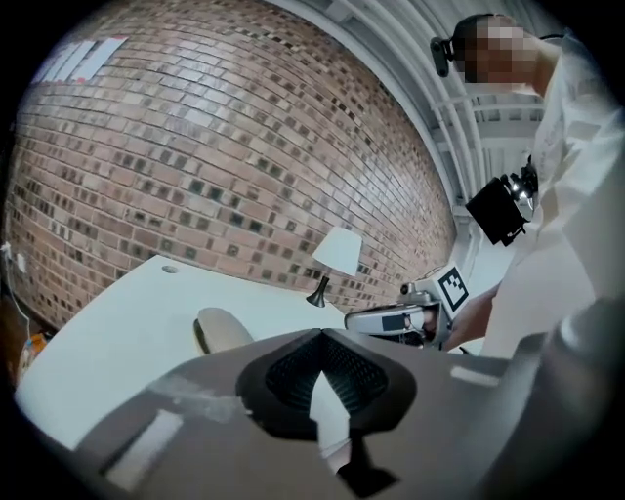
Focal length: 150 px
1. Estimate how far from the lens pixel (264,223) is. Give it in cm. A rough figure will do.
57 centimetres.
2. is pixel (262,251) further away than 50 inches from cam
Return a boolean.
False
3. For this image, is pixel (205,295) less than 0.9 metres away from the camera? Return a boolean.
True
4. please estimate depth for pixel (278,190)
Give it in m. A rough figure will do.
0.57 metres.
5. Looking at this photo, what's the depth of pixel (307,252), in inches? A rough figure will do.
28 inches.
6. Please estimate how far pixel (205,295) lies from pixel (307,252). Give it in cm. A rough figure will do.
46 centimetres.
